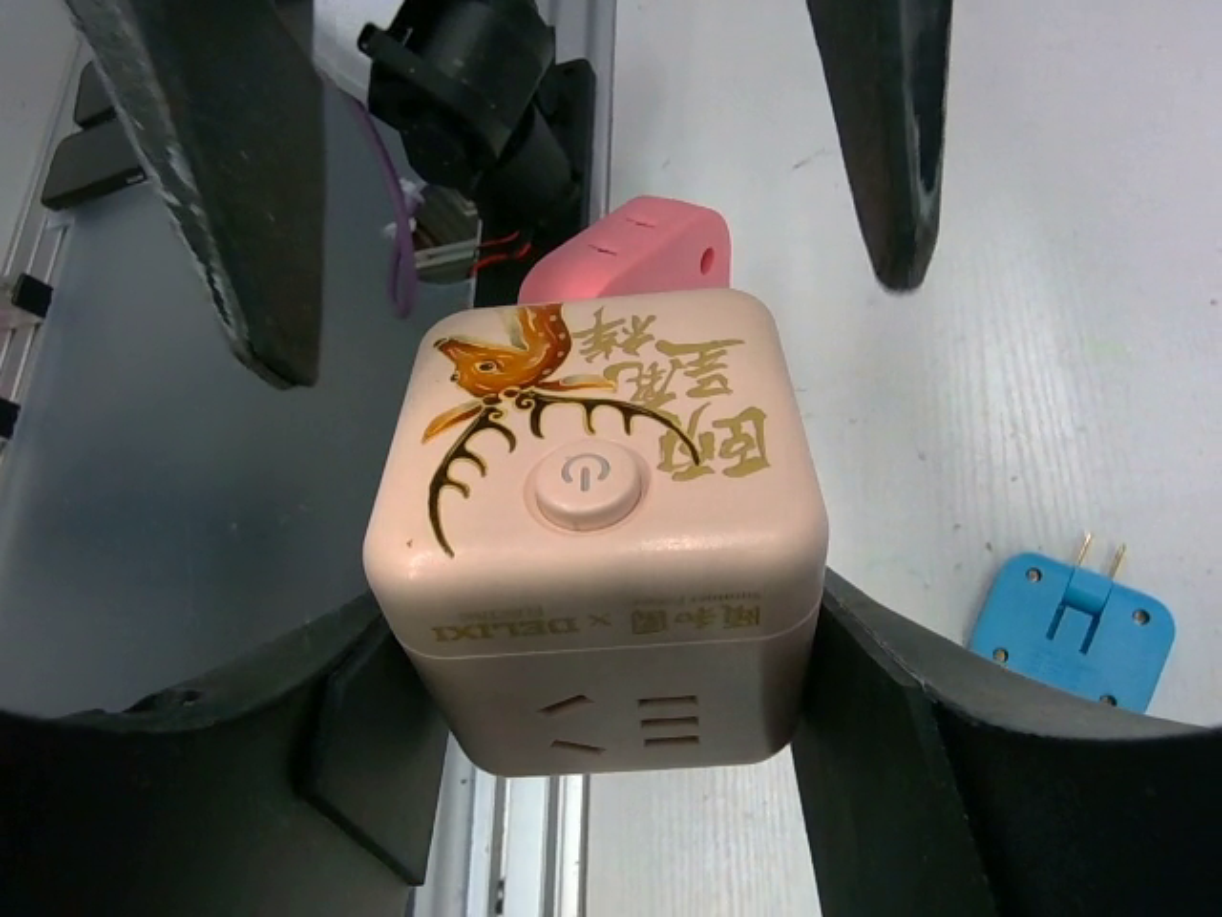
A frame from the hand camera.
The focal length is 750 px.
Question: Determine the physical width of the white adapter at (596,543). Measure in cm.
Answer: About 5.2 cm.

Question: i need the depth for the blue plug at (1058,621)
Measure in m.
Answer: About 0.298 m.

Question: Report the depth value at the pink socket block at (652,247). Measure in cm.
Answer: About 14.4 cm.

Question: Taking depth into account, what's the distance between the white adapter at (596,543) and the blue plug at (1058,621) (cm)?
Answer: About 28.3 cm.

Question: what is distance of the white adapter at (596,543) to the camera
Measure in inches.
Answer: About 3.3 in.

